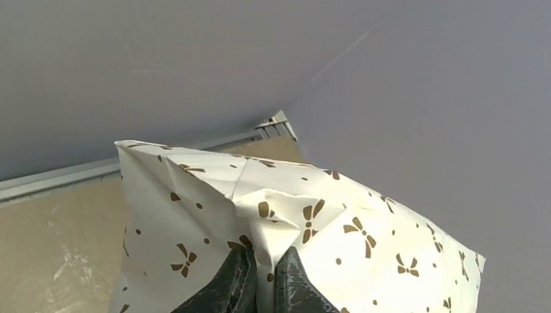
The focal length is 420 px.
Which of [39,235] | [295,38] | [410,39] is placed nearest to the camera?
[39,235]

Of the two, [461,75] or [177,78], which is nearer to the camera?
[177,78]

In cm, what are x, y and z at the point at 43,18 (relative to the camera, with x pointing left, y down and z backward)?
(15.7, -9.2, -29.3)

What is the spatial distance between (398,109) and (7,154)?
0.504 metres

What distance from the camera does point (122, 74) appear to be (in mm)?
404

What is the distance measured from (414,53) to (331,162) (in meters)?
0.223

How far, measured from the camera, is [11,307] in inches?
13.63

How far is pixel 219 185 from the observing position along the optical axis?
0.485ft

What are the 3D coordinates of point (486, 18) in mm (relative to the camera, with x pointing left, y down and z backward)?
(-273, -177, -539)

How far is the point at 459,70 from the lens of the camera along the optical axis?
0.570 m

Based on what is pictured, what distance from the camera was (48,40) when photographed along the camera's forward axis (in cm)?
31.4

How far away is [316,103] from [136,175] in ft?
1.867

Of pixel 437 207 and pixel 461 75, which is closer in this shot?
pixel 461 75

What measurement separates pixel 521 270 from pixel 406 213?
47.3cm

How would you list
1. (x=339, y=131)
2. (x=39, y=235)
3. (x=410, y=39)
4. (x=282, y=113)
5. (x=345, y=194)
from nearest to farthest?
(x=345, y=194) → (x=39, y=235) → (x=410, y=39) → (x=339, y=131) → (x=282, y=113)

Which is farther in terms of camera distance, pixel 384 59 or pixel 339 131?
pixel 339 131

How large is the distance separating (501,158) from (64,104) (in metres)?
0.527

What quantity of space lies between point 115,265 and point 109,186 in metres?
0.091

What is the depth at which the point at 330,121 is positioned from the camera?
71.3 cm

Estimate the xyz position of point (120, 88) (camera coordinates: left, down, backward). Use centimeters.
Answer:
(15.3, -6.6, -42.5)

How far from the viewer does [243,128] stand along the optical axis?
2.374 feet

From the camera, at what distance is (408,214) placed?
0.201 metres

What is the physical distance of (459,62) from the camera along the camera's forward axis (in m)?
0.569
